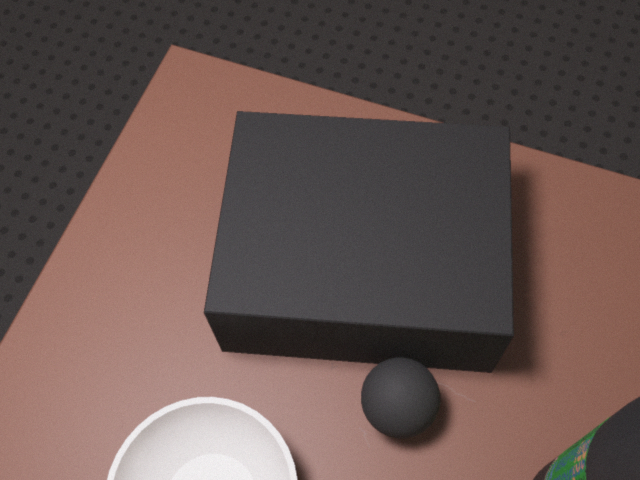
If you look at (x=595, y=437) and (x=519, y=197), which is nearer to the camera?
(x=595, y=437)

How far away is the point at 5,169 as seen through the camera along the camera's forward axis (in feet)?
4.029

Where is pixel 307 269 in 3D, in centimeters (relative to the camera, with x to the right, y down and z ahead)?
(-0.7, 1.5, 40.3)

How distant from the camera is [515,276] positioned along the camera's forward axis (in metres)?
0.470

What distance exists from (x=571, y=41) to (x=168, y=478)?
44.05 inches

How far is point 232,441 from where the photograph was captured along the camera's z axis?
16.61 inches

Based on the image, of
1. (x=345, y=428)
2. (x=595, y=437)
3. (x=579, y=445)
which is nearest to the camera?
(x=595, y=437)

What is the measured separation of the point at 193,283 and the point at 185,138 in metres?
0.106

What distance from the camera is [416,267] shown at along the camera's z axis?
1.319 ft

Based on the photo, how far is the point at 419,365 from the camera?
41.3cm

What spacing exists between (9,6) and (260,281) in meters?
1.188

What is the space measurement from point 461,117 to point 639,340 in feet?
2.740

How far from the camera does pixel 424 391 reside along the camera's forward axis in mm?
401

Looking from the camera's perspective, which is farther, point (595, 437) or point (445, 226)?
point (445, 226)

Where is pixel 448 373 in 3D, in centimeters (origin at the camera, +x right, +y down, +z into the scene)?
(7.4, 7.7, 44.5)

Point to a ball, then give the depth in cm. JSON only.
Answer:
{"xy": [400, 398], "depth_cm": 39.7}

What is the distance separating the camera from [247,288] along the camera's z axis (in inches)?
15.74

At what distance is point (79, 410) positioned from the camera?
0.442 m
